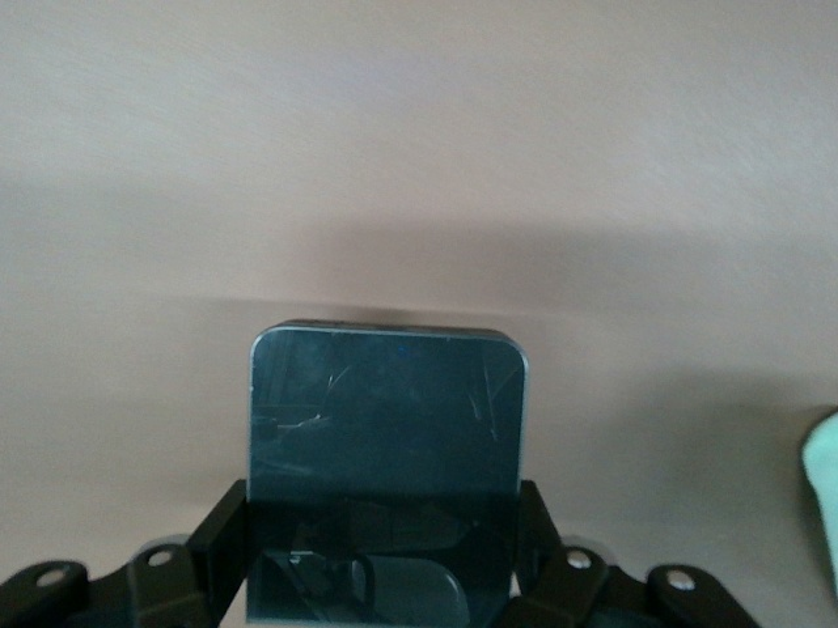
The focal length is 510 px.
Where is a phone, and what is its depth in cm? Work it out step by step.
Position in the image: (385, 476)
Edge pixels: (249, 470), (519, 478)
Size in the image = √((519 − 249)² + (478 − 470)²) = 270 px
Actual size ≈ 7.3 cm
Depth = focal length × actual size ÷ size in the image = 510 × 7.3 ÷ 270 = 13.8 cm
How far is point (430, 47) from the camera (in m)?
0.172
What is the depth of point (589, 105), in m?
0.179
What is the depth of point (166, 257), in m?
0.183
